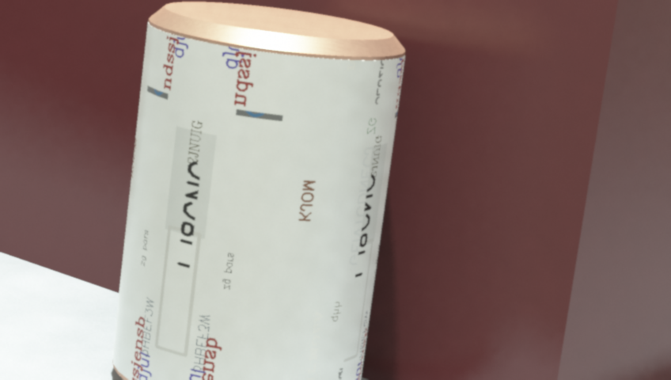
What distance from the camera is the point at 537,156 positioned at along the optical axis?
1.638 feet

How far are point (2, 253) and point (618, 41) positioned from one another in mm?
257

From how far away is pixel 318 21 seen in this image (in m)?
0.507

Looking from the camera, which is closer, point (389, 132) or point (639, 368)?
point (389, 132)

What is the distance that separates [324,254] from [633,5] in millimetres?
112

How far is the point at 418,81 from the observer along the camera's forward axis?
0.521 meters

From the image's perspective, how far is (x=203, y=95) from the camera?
46.9 cm

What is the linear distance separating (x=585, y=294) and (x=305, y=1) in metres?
0.127

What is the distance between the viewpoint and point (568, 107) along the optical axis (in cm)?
49.2

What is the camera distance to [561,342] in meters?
0.500

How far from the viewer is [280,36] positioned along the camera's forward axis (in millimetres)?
465

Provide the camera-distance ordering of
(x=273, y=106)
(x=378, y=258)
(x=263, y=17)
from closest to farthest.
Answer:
(x=273, y=106), (x=263, y=17), (x=378, y=258)

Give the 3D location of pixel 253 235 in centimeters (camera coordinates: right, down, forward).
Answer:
(-2.2, 1.2, 47.3)

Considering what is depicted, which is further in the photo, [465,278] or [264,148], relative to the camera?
[465,278]

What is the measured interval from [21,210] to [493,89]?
0.203 m

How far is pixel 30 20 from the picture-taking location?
0.616 meters

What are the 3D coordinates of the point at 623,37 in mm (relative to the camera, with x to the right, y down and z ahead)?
(81, -43, 487)

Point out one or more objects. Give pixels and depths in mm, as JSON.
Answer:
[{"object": "can", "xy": [255, 195], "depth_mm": 470}]
